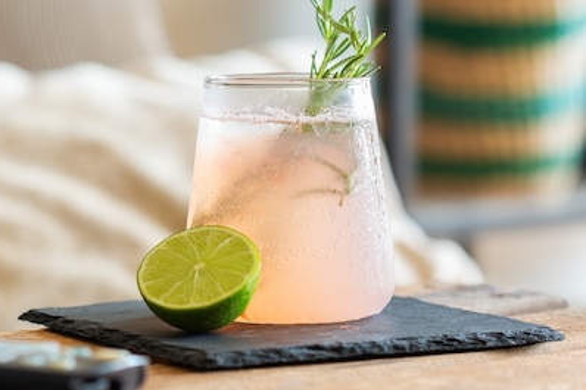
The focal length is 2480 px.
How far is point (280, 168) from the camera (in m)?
0.99
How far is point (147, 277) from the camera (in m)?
0.99
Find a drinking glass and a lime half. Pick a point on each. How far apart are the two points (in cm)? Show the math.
Drinking glass: pixel (299, 192), depth ≈ 99.1 cm
Lime half: pixel (199, 277), depth ≈ 97.2 cm
Gap across the image ≈ 5.2 cm
Depth gap = 99.1 − 97.2 = 1.9 cm
Distance = √(gap across the image² + depth gap²) = √(5.2² + 1.9²) = 5.5 cm
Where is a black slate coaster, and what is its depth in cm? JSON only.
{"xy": [293, 337], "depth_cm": 97.2}
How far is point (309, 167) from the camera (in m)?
0.99
